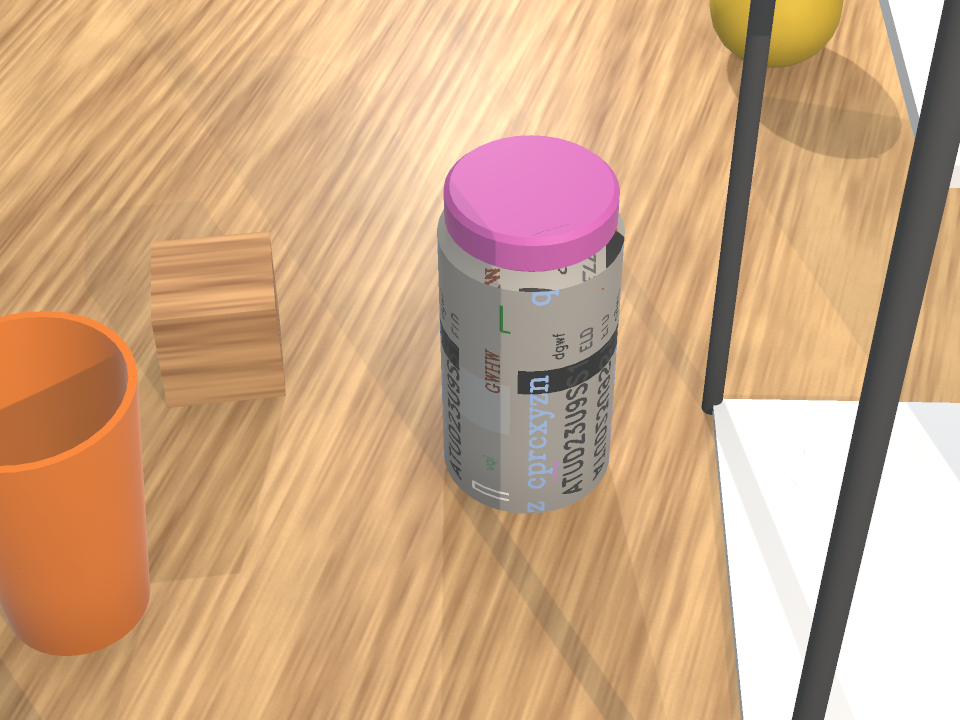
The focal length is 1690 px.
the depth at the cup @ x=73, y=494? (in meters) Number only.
0.543

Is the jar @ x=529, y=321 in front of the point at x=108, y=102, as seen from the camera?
yep

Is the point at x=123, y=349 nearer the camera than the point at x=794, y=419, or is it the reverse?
point at x=123, y=349

